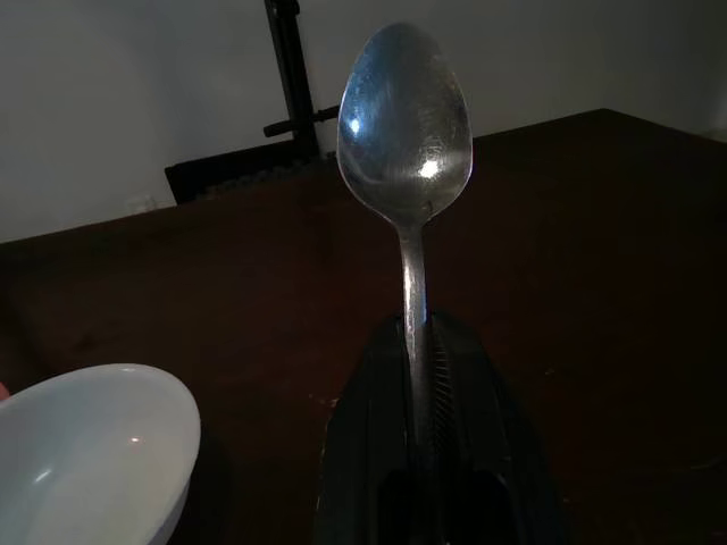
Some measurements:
Operator: The point at (x=275, y=371) closer than the point at (x=591, y=404)?
Robot: no
Operator: The point at (x=436, y=506) closer than the point at (x=617, y=402)?
Robot: yes
Operator: The point at (x=397, y=409) closer than the point at (x=128, y=324)?
Robot: yes
Operator: The point at (x=466, y=134) from the point at (x=617, y=402), distance? Report lengths in cm. Use a full sentence.
Robot: The actual distance between the point at (x=466, y=134) and the point at (x=617, y=402) is close to 20.3 cm.
